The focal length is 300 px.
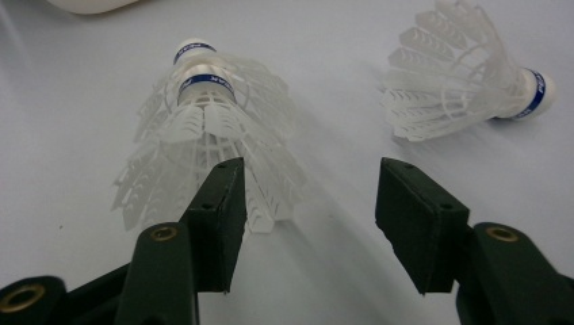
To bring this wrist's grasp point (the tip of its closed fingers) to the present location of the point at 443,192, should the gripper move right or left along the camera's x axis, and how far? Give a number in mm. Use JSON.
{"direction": "right", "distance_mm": 31}

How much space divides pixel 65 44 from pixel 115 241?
5.52 inches

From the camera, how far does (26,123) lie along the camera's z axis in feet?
0.500

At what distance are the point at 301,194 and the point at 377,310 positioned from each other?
0.183ft

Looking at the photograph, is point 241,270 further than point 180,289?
Yes

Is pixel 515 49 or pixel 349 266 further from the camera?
pixel 515 49

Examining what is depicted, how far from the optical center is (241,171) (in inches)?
3.75

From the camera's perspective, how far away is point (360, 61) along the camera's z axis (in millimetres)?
182

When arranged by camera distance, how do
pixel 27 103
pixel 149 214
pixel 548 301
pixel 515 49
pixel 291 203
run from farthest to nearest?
pixel 515 49 → pixel 27 103 → pixel 291 203 → pixel 149 214 → pixel 548 301

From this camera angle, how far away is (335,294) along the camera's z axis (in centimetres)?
11.5

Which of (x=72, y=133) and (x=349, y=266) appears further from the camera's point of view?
(x=72, y=133)

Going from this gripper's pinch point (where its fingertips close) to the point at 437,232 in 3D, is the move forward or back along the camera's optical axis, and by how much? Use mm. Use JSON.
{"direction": "back", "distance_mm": 45}

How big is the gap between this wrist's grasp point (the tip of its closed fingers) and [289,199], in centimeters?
2.6

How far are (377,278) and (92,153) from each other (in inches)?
5.67

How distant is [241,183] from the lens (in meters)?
0.094

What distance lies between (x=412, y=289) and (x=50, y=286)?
11.6 centimetres

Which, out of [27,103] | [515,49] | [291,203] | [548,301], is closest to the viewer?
[548,301]

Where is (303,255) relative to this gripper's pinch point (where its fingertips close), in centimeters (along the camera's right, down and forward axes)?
(-0.2, 3.2, 1.0)

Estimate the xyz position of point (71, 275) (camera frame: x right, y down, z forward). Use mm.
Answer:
(-86, 45, 116)

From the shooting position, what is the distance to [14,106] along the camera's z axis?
15.8 centimetres

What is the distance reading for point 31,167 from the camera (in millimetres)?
140

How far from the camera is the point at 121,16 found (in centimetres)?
19.8

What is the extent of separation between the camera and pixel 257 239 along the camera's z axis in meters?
0.125

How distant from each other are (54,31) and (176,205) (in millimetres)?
167

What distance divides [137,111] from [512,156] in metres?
0.198

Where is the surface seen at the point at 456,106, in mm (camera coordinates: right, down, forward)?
(94, -31, 162)

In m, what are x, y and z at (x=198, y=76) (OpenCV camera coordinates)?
(-0.032, -0.031, 0.105)
